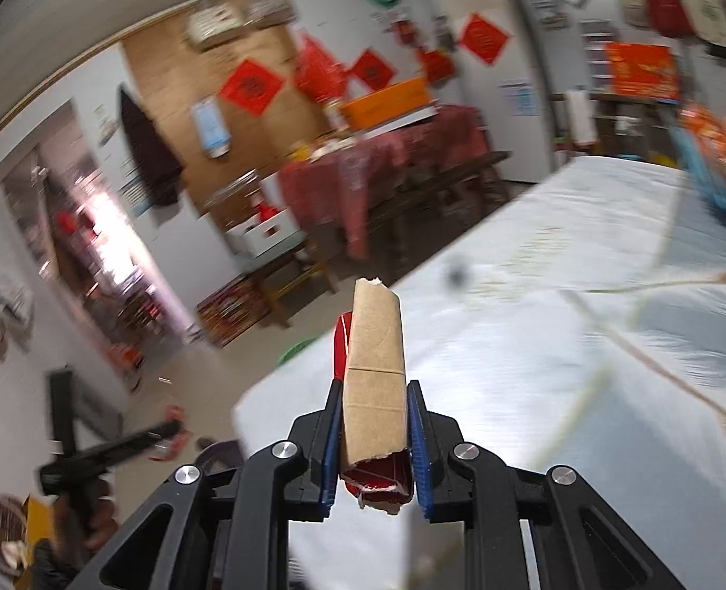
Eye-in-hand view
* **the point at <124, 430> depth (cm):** 159.4
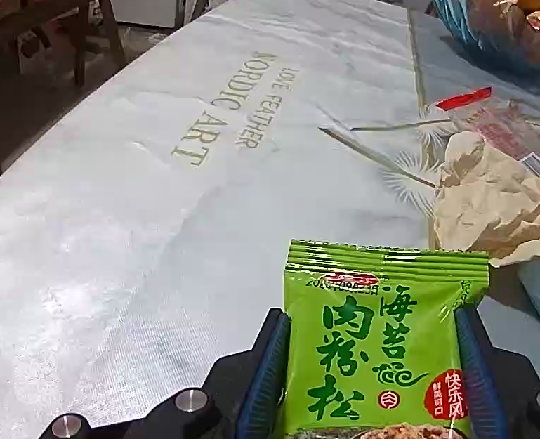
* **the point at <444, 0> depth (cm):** 45.1
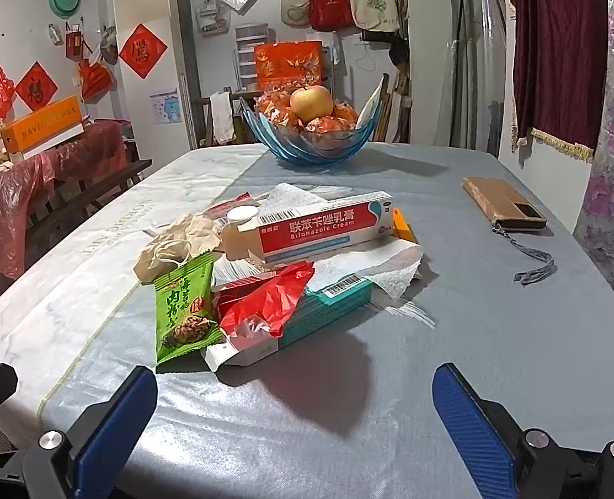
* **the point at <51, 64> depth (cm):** 184.5
